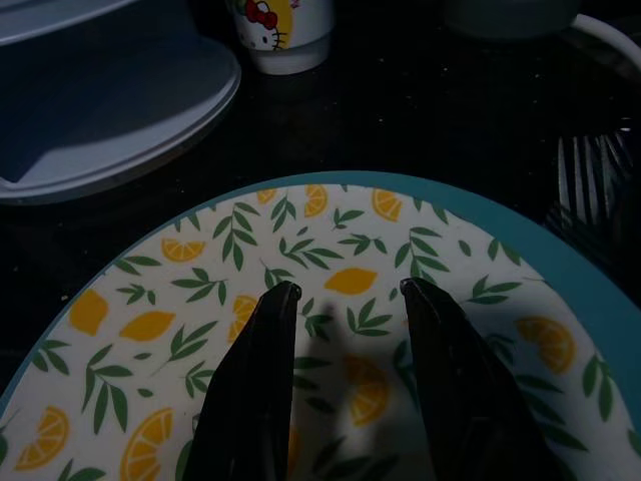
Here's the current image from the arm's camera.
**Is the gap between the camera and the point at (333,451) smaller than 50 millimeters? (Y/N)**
N

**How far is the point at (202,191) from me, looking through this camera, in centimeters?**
Looks like 24.5 centimeters.

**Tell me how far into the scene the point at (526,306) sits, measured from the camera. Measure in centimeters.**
I'd say 12.8 centimeters.

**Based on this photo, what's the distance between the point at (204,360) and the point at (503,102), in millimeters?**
243 millimeters or so.

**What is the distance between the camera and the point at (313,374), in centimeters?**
Its depth is about 13.4 centimeters.

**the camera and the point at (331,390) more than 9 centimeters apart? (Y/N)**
Y

